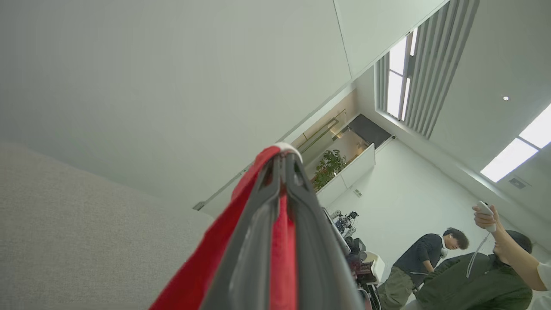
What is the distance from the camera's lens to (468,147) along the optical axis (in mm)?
2476

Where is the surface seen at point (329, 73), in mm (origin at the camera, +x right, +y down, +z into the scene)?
(230, -317, 896)

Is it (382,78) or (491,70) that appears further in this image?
(382,78)

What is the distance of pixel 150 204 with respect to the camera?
476mm

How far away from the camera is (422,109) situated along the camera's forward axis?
2.705 m

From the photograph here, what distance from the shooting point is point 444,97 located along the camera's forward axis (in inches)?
90.01

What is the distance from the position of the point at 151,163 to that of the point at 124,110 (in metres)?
0.221

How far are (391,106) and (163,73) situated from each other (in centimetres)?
338.9

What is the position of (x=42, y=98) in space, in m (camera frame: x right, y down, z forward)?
(-0.581, -0.123, 0.493)

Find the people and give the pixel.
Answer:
(469,284)

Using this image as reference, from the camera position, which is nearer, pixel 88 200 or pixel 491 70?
pixel 88 200

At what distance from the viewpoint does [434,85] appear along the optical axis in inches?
90.10

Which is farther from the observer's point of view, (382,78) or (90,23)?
(382,78)

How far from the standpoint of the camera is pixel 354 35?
2.734 ft

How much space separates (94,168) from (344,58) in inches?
39.72

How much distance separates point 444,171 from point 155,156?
12.150 ft

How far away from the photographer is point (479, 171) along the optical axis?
258.8 cm

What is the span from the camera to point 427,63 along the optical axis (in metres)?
2.178
